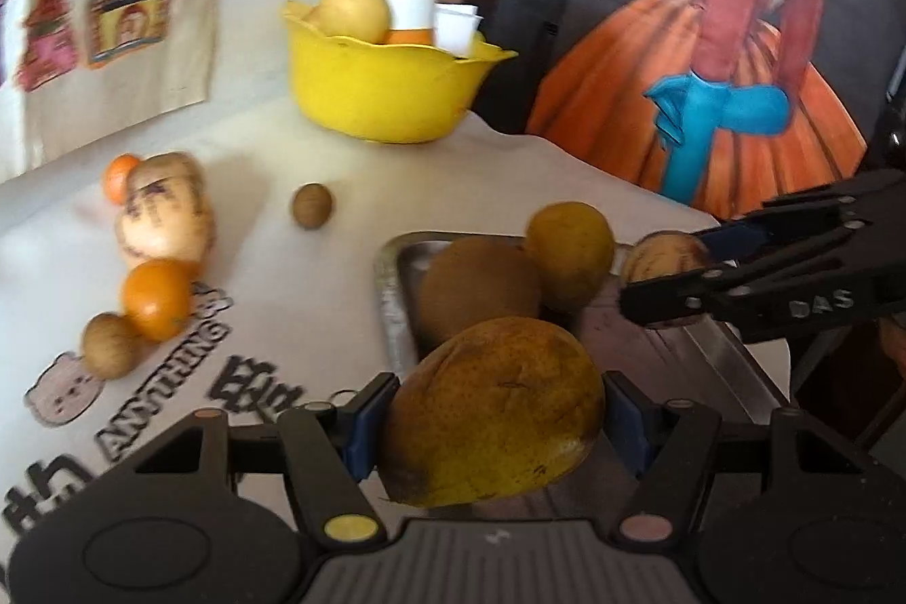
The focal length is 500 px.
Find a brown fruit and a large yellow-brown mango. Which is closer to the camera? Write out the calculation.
Brown fruit: pixel (480, 278), depth ≈ 22.3 cm
Large yellow-brown mango: pixel (499, 413), depth ≈ 11.3 cm
Compare the depths: 11.3 < 22.3
Closer: large yellow-brown mango
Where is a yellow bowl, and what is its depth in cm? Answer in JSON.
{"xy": [359, 89], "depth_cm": 36.4}
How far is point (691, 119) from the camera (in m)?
0.744
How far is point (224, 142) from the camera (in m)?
0.349
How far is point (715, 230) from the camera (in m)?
0.244
